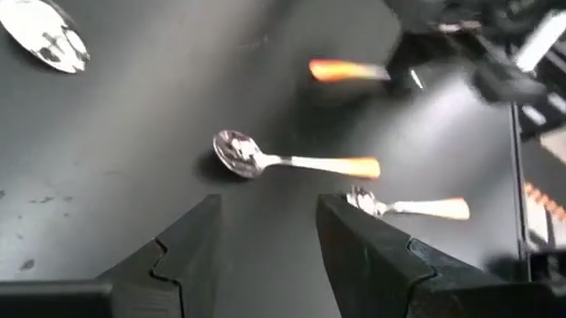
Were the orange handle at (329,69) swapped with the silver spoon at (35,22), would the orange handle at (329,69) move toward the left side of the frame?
Yes.

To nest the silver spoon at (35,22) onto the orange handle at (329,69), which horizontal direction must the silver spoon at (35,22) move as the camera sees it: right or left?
Right.

